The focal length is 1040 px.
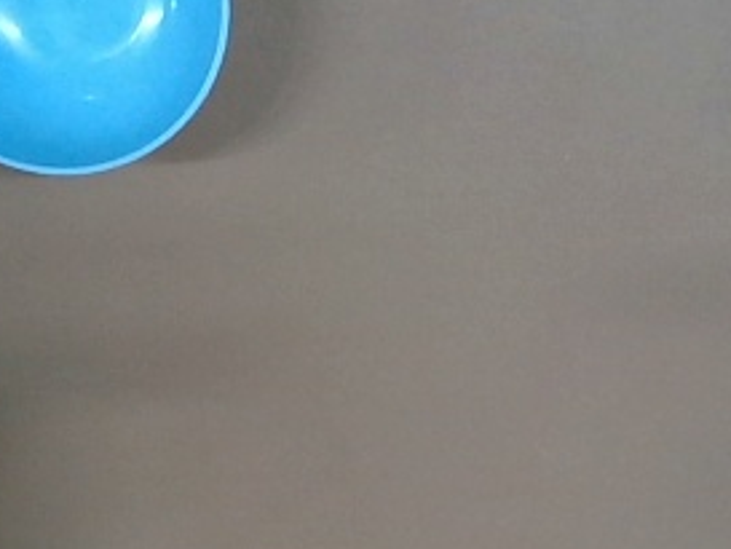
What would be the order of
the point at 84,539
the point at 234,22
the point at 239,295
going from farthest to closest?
1. the point at 84,539
2. the point at 239,295
3. the point at 234,22

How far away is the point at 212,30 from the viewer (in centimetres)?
41.6

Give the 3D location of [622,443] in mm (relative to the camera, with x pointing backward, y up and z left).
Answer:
(-532, -86, -131)

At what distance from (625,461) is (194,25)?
305mm

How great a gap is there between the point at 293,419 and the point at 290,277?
2.89 inches

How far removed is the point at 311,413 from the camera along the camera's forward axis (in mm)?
515

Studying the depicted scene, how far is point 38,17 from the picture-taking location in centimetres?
44.5

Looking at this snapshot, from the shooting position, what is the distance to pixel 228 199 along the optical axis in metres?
0.48

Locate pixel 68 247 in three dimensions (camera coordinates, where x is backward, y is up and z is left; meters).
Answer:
(-0.483, 0.013, 0.139)

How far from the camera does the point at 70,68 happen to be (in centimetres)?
45.1

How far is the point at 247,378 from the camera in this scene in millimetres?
508

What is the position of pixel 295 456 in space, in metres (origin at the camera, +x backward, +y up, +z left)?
(-0.522, -0.091, 0.035)

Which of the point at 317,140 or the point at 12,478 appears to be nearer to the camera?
the point at 317,140

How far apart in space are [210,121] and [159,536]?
214 mm

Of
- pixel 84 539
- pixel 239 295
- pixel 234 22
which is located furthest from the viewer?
pixel 84 539

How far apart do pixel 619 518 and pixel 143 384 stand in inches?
10.03

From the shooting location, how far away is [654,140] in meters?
0.49

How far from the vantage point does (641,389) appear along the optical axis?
52.4 cm

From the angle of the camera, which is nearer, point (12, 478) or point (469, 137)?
point (469, 137)

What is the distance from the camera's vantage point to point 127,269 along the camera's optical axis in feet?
1.60

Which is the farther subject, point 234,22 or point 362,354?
point 362,354

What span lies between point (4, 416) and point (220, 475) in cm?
11.0

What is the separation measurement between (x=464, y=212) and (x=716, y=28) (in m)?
0.14
